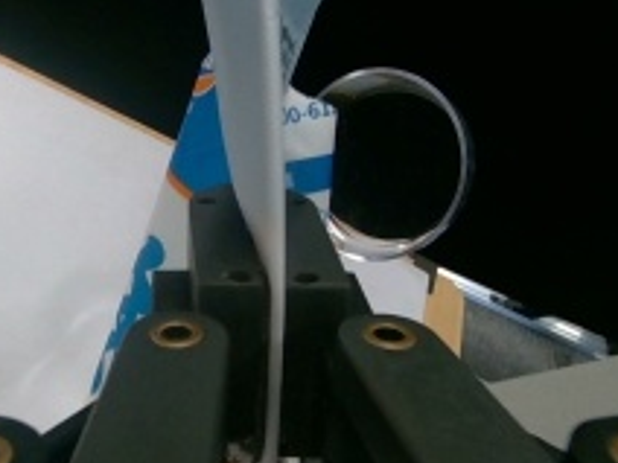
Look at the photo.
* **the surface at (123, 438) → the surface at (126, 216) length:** 37.6 centimetres
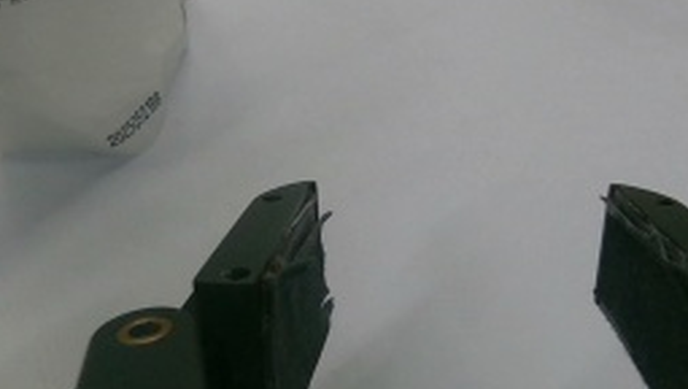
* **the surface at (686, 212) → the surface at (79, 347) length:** 12.9 centimetres
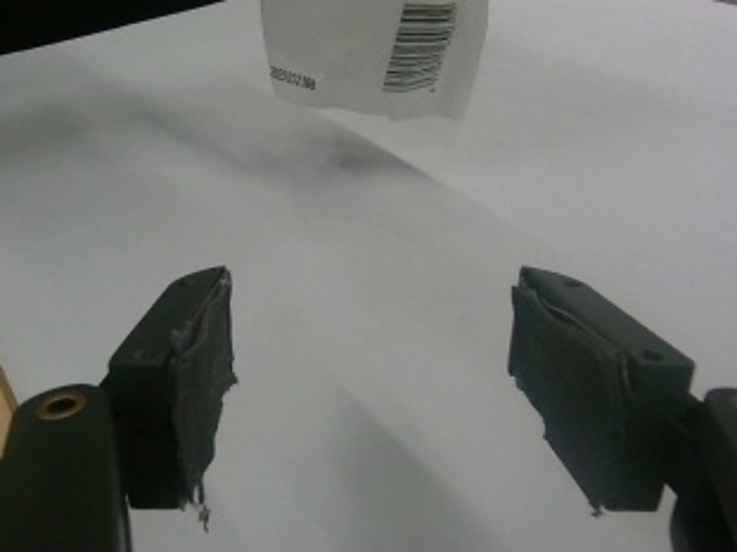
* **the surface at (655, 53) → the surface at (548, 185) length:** 16.9 centimetres
